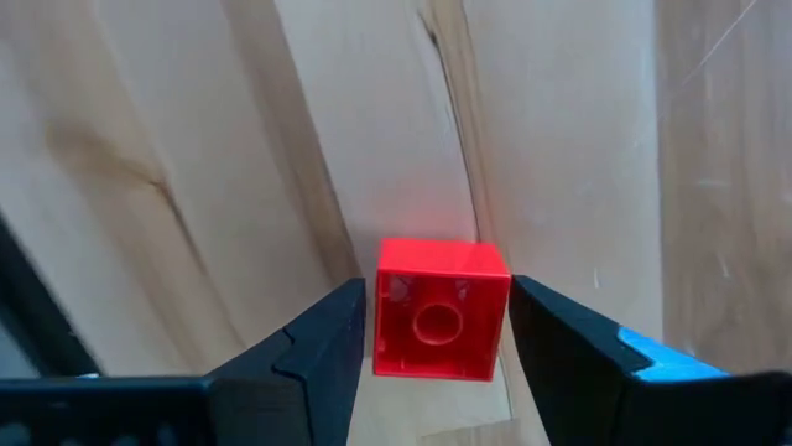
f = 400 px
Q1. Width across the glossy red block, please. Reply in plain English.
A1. The glossy red block is roughly 3.1 cm across.

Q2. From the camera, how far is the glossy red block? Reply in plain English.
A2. The glossy red block is at a depth of 9.6 cm.

